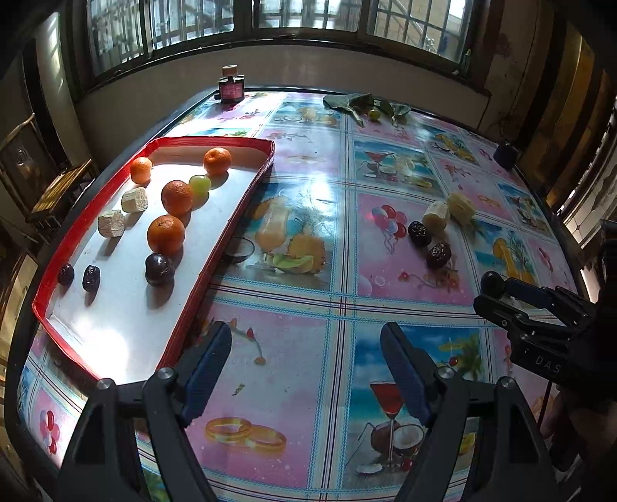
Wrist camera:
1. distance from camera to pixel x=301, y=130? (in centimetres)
34.8
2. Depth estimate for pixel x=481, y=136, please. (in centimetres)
45.3
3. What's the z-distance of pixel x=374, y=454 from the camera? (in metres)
0.115
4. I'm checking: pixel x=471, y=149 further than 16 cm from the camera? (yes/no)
yes
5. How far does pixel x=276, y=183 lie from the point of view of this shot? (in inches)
10.3
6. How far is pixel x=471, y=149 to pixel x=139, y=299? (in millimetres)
628
